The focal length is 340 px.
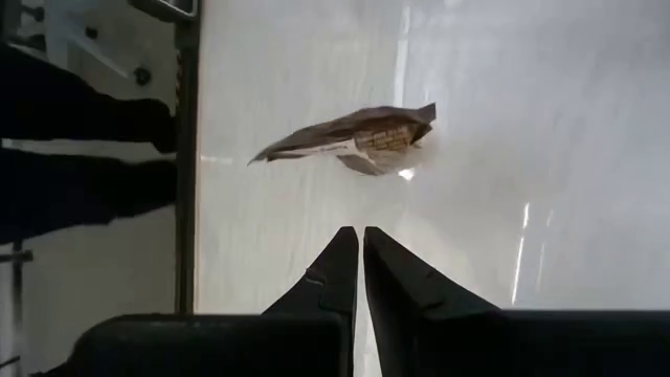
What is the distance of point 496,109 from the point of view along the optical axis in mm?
221

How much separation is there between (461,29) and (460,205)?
0.12 m

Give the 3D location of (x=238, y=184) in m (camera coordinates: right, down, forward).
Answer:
(-0.079, -0.002, 0.285)

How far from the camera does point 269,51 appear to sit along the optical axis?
270 mm

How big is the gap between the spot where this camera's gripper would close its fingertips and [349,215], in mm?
147

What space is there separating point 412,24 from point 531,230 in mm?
159

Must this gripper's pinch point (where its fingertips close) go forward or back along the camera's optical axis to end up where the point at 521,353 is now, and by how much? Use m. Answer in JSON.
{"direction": "back", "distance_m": 0.073}

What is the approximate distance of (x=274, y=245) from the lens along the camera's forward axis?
27.7 cm

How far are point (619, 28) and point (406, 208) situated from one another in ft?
0.54

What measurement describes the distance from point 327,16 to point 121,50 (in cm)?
135.7

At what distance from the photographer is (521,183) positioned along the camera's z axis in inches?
8.60

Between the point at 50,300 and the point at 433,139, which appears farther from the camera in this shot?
the point at 50,300

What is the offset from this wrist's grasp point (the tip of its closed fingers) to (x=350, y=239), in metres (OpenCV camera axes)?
(-0.006, -0.004, -0.015)

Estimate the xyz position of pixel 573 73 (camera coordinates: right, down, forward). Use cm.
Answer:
(14.7, -6.9, 20.7)

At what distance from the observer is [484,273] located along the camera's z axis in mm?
229

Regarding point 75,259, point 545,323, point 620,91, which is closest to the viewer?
point 545,323

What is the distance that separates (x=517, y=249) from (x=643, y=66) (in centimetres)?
12.8

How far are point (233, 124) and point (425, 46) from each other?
16.0cm

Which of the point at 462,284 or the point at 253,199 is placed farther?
the point at 253,199

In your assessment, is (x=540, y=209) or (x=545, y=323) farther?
(x=540, y=209)

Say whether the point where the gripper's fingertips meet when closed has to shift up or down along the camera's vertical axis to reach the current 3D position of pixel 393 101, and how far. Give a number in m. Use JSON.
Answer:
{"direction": "up", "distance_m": 0.079}

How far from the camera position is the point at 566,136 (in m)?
0.21

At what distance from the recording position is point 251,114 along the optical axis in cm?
27.7

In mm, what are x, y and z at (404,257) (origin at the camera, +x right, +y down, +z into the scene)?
(17, 17, 83)

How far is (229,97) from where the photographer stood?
0.928ft

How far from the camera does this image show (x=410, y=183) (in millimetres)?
241

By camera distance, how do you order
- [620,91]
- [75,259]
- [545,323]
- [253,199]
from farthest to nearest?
1. [75,259]
2. [253,199]
3. [620,91]
4. [545,323]
